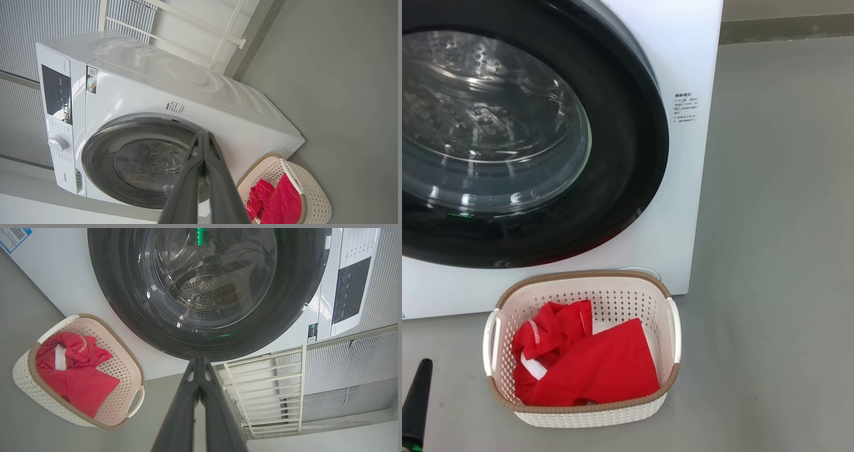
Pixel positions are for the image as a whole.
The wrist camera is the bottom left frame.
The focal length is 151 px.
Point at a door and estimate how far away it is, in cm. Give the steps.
Pixel: (298, 305)
Opposite edges: (104, 294), (313, 294)
Apparent size = 313 − 104 = 209 px
Physical size ≈ 48.0 cm
Depth = focal length × physical size / apparent size = 151 × 48.0 / 209 = 34.7 cm
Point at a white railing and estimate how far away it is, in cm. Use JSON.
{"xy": [267, 390], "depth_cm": 180.4}
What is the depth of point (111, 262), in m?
0.345
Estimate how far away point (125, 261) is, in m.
0.343
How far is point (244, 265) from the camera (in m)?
0.364
